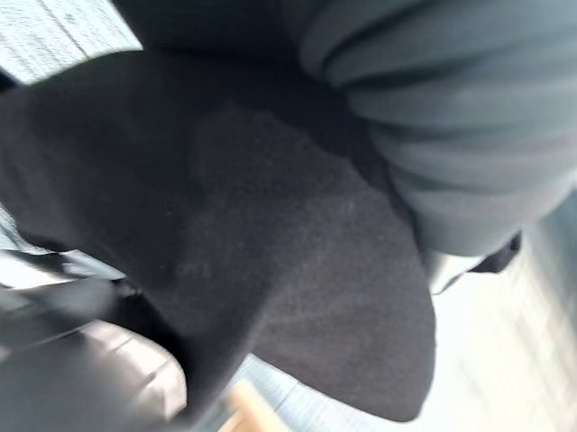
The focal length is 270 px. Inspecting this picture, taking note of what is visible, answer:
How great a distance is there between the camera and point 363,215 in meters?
0.085

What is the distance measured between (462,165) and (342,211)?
1.32 inches

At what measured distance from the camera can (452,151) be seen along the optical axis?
6.3 centimetres

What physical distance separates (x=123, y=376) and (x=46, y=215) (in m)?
0.088

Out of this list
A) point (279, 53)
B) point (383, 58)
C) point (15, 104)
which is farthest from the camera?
point (15, 104)

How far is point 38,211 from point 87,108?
0.068 m

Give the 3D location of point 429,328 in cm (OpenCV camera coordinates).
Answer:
(4.5, 3.5, 9.2)

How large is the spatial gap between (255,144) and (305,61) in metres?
0.028

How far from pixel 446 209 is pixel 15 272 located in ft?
0.956

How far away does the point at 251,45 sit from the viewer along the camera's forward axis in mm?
82

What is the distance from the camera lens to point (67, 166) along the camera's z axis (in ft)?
0.371

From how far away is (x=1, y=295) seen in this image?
0.122 metres

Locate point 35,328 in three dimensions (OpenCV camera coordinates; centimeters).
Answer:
(-12.8, 5.1, 13.3)

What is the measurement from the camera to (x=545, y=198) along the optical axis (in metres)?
0.068

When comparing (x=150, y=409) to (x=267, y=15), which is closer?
(x=267, y=15)

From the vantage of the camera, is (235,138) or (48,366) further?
(48,366)

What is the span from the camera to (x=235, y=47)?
85mm

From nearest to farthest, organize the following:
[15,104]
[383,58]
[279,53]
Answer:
[383,58]
[279,53]
[15,104]

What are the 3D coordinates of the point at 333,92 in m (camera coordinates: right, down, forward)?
(0.010, -0.037, 0.075)

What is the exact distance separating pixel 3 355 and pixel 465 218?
0.635 ft

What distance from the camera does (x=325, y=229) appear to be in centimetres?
8.5

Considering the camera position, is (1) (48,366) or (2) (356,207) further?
(1) (48,366)

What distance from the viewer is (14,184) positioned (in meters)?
0.133
